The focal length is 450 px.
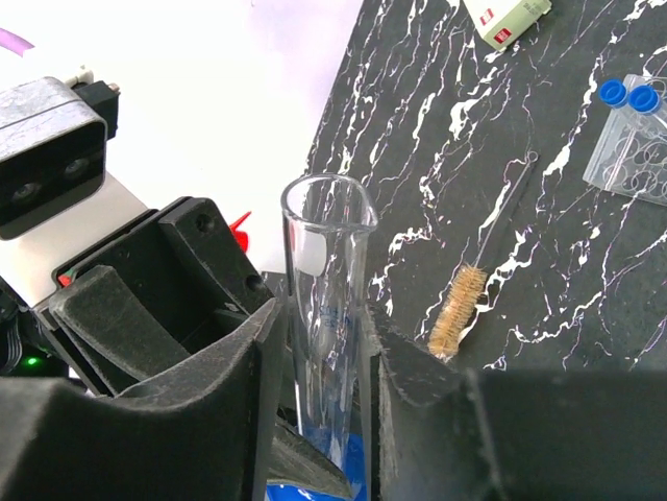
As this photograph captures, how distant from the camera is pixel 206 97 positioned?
634mm

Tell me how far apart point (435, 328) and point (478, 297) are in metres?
0.050

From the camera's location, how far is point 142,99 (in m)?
0.597

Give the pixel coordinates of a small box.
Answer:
(504, 16)

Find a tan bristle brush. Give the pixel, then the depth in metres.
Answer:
[458, 308], 0.411 metres

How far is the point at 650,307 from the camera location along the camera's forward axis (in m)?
0.301

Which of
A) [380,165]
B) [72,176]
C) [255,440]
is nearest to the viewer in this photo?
[255,440]

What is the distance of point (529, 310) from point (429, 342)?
0.098 meters

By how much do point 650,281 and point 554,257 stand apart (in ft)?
0.232

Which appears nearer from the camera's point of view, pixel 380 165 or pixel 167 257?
pixel 167 257

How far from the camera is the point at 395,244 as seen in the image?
0.510m

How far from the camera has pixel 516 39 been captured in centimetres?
41.5

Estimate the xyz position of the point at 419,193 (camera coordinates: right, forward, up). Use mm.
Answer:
(94, 490, 62)

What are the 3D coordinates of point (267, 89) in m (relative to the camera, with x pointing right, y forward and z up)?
(-0.097, 0.668, 0.237)

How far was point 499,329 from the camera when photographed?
392 mm

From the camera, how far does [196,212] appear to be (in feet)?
0.602

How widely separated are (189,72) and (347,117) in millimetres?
220

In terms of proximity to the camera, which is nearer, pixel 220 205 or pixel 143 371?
pixel 143 371

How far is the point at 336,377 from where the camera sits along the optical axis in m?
0.142
